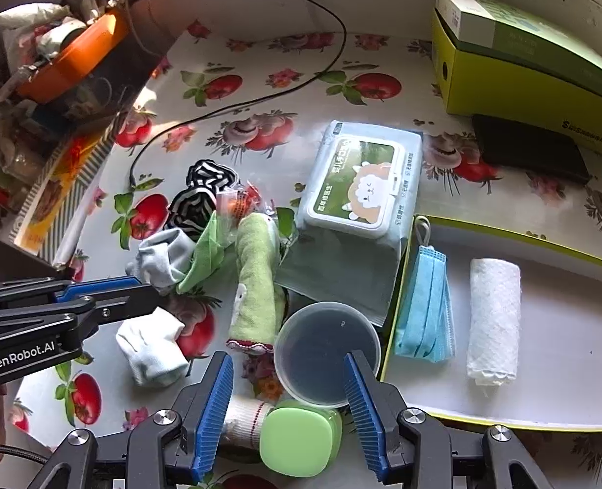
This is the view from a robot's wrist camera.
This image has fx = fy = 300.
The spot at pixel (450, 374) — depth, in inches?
8.1 inches

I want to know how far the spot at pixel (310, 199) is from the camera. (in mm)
229 millimeters

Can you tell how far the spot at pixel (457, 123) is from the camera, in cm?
31.6 centimeters

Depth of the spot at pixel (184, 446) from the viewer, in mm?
63 millimeters

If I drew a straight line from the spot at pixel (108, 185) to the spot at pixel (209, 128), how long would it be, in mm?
183 millimeters

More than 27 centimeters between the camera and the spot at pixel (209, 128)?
yes

